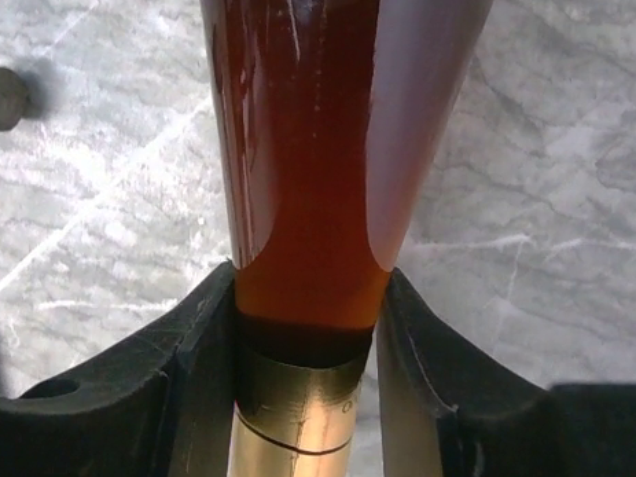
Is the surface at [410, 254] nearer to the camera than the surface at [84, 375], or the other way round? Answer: surface at [84, 375]
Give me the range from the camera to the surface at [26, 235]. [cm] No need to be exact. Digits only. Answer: 19
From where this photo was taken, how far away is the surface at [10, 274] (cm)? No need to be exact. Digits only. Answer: 19
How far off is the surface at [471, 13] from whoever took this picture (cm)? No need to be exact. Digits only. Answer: 10
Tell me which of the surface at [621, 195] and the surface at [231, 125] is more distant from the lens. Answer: surface at [621, 195]
